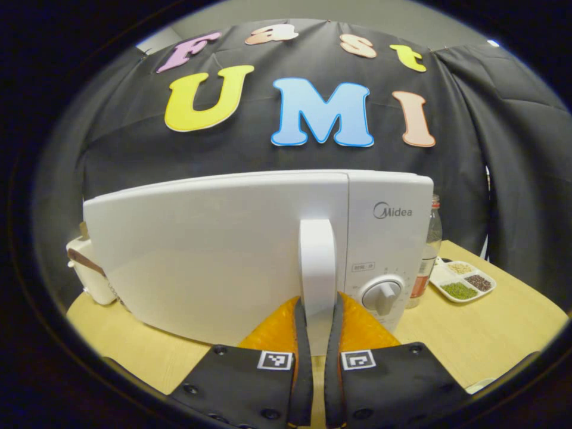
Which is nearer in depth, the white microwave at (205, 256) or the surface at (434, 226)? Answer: the white microwave at (205, 256)
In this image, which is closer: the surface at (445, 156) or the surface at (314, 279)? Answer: the surface at (314, 279)
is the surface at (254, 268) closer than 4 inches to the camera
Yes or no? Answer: no
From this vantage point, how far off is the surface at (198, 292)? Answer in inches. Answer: approx. 6.4 inches
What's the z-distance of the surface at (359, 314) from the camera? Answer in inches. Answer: approx. 3.9 inches
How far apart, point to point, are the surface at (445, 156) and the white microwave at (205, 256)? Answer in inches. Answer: approx. 39.5 inches
